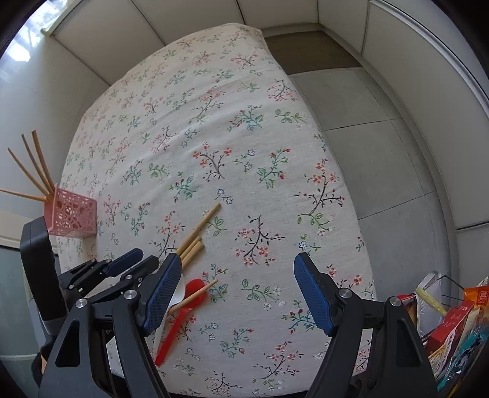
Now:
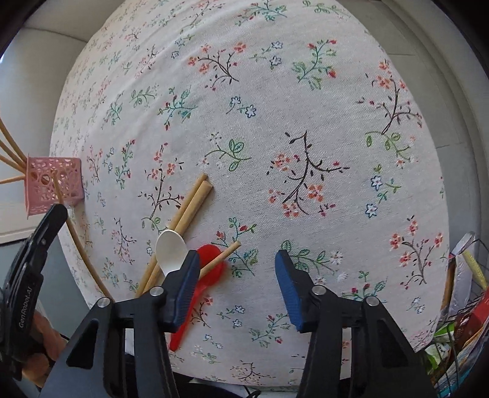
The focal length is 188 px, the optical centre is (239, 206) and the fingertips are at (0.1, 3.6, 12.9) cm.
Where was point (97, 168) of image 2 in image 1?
[113, 214]
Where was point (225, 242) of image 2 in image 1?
[207, 279]
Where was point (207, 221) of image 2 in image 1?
[197, 265]
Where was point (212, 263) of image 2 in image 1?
[198, 292]
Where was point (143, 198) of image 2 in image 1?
[152, 245]
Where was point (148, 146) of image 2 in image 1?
[161, 210]
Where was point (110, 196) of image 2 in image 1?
[124, 238]
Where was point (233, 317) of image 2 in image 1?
[209, 332]
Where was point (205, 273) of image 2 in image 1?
[192, 299]
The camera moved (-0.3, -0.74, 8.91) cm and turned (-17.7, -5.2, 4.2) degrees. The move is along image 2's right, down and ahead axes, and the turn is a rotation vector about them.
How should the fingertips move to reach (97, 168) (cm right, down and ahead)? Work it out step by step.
In image 1: (113, 214)
Lens distortion: too large to triangulate
Depth by eye ≈ 19.4 cm
Right of the camera ≈ -18.9 cm
Down from the camera ≈ -5.1 cm
From the fingertips = (right, down, depth) - fingertips = (-18.9, -5.1, 19.4) - (0.1, 3.6, 12.9) = (-19.0, -8.7, 6.5) cm
Would closing now pinch that exact spot? no
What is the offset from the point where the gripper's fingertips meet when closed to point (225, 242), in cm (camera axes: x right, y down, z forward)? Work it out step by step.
In image 1: (207, 279)
Lens distortion: too large to triangulate
Depth by eye ≈ 14.0 cm
Right of the camera = (x - centre x) × depth / focal length = (225 - 239) × 14.0 / 188 = -1.0 cm
Down from the camera = (y - centre y) × depth / focal length = (242 - 206) × 14.0 / 188 = 2.7 cm
From the fingertips = (right, down, depth) - fingertips = (-1.0, 2.7, 14.0) - (0.1, 3.6, 12.9) = (-1.1, -0.9, 1.1) cm
Would closing now pinch that exact spot? maybe
